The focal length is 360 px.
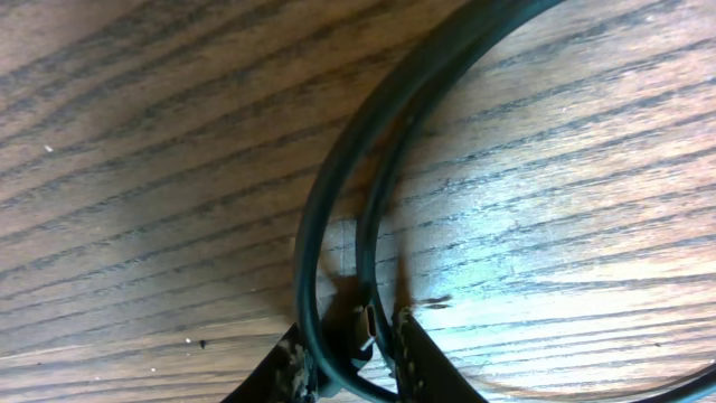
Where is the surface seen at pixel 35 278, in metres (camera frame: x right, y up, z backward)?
(-0.082, -0.019, -0.090)

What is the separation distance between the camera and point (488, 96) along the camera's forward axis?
64 millimetres

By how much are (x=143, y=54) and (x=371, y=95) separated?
40 mm

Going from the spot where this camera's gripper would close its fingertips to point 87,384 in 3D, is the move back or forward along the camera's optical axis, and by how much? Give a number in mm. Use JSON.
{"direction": "forward", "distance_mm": 18}

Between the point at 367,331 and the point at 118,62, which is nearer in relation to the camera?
the point at 118,62

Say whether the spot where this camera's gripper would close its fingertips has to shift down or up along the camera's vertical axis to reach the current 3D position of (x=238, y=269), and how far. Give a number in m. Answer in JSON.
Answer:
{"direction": "up", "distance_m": 0.018}

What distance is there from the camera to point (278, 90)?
0.06m

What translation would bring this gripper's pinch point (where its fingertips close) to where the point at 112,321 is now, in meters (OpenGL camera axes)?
(-0.066, 0.001, -0.003)

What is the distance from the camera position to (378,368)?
0.342 feet

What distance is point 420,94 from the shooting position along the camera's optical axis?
0.207ft

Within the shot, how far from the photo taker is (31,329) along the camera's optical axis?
0.10 metres

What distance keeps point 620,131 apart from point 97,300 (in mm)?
126

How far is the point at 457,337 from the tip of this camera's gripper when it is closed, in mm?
27

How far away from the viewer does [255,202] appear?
0.08 m

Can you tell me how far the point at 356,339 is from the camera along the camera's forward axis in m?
0.09

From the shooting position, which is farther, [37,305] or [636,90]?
[37,305]

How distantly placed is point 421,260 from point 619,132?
0.05m

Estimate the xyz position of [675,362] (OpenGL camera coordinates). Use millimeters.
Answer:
(89, -45, -101)

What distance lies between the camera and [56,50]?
0.06m

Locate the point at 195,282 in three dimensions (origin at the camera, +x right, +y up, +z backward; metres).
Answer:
(-0.041, -0.020, -0.090)

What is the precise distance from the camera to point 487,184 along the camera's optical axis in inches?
2.89

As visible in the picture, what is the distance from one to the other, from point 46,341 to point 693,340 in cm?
17.9

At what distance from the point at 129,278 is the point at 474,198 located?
0.09 meters

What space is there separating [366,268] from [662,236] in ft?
0.22

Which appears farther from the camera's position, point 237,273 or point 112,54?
point 237,273
